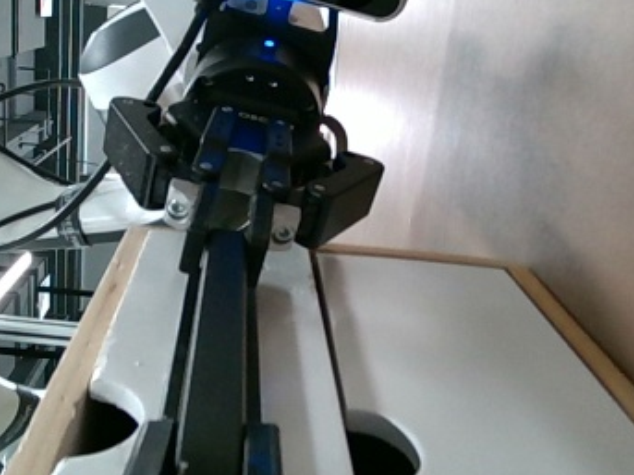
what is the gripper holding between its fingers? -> a long dark bar
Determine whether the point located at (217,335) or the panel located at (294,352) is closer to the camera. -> the point located at (217,335)
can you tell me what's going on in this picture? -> a black robot gripper is holding a long dark bar above white panels with wooden edges and round cutouts, with white robot arm parts and cables off to the left.
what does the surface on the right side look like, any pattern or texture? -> it's a smooth, pale pinkish-grey surface with a bright glare near the top and soft darker shading.
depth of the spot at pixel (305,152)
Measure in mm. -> approximately 326 millimetres
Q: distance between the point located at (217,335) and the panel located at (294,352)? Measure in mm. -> approximately 52 millimetres
